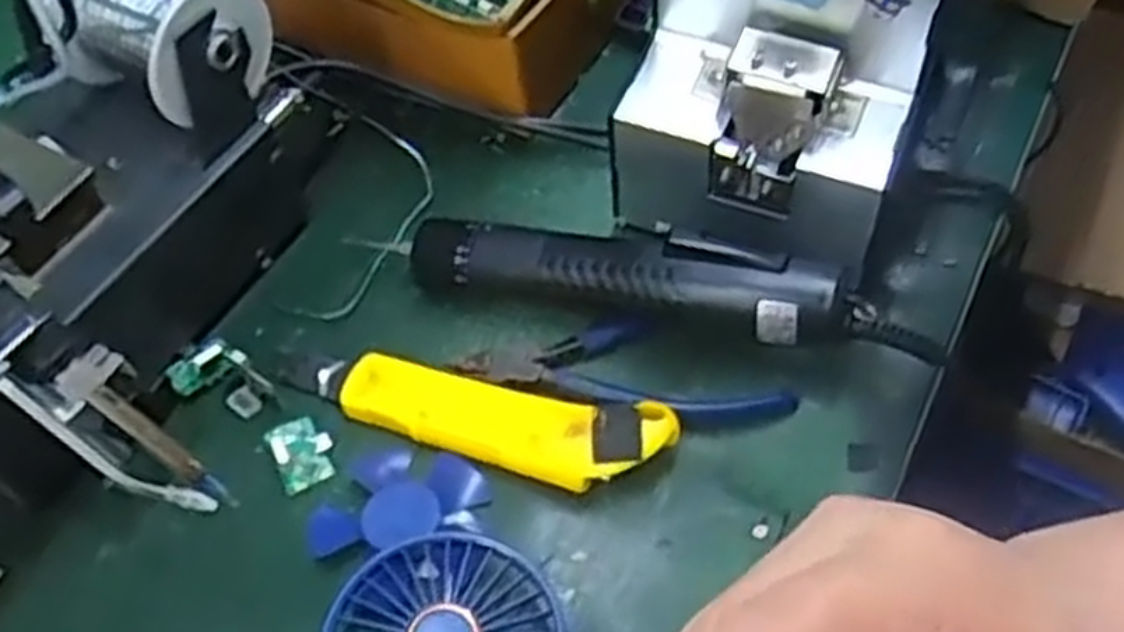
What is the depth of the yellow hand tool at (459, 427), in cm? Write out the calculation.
Edges: (278, 368), (679, 437)
Actual span across the view: about 17.3 cm
Apparent span = sqrt((679 - 278)^2 + (437 - 368)^2) = 407 px
Focal length: about 1080 px
Depth = focal length * actual span / apparent span = 1080 * 17.3 / 407 = 45.9 cm
